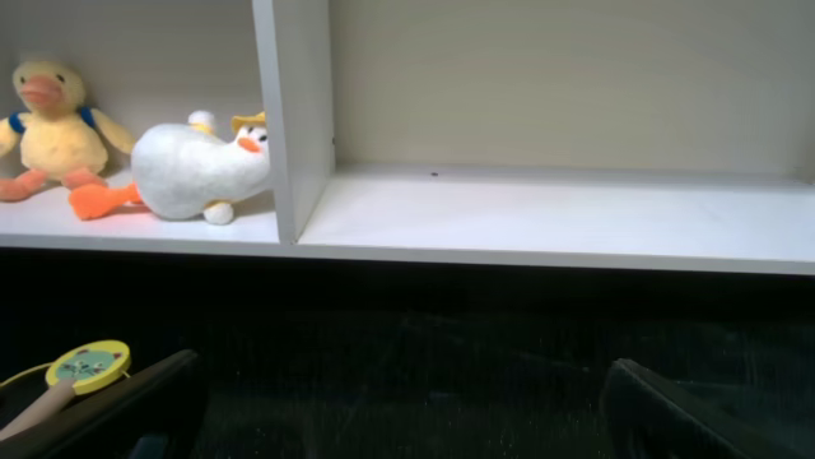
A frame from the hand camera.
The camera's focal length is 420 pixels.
sideways offset of the yellow duck from fingertips - 31.6cm left
the yellow duck depth - 37.6cm
